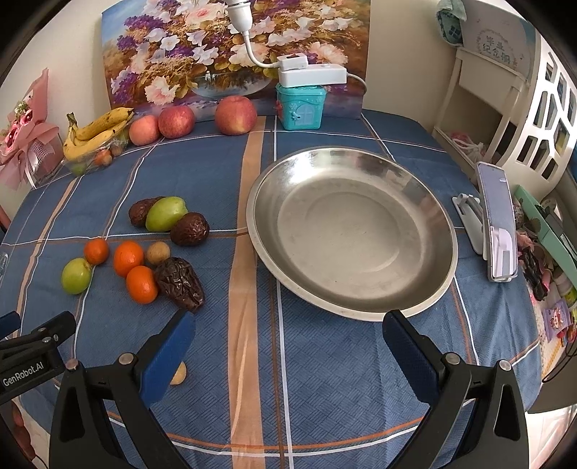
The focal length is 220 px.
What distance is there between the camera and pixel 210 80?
32.5 cm

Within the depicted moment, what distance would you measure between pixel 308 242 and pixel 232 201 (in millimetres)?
102

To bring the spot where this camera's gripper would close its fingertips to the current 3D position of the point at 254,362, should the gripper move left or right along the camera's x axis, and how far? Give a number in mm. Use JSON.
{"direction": "left", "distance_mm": 27}

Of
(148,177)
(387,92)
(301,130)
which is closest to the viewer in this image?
(148,177)

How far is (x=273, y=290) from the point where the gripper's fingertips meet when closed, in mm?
64

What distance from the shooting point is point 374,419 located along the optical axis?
12.6cm

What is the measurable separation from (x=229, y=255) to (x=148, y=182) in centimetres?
19.6

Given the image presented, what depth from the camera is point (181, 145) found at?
0.326 meters

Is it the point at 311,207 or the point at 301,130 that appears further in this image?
the point at 301,130

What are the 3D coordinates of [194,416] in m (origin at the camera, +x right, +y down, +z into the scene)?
(-0.073, 0.133, 0.125)

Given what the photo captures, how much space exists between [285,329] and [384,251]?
0.129 metres

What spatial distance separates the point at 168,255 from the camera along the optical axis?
200 millimetres

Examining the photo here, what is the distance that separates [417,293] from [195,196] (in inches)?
10.60

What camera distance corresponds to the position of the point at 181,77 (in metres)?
0.307

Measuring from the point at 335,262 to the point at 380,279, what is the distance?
0.156 feet

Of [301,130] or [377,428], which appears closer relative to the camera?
[377,428]

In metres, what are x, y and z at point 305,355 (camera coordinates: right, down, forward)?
(0.014, 0.085, 0.160)

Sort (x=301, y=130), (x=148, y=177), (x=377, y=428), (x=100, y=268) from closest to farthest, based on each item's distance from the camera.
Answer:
(x=377, y=428), (x=100, y=268), (x=148, y=177), (x=301, y=130)

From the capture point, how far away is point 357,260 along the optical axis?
0.211 m

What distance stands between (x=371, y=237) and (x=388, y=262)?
34mm

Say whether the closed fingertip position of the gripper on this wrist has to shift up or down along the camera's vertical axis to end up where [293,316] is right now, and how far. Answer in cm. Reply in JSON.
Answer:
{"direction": "down", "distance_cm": 2.1}

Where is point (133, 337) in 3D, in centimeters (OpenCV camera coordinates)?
(-14.4, 8.4, 15.8)

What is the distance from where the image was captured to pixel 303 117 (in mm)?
335

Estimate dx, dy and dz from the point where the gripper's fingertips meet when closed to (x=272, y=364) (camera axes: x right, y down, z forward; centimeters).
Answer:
(-1.3, 5.5, 2.6)

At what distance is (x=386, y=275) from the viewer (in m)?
0.201

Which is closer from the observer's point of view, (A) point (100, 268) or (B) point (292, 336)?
(B) point (292, 336)

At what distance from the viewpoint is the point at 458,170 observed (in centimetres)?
32.6
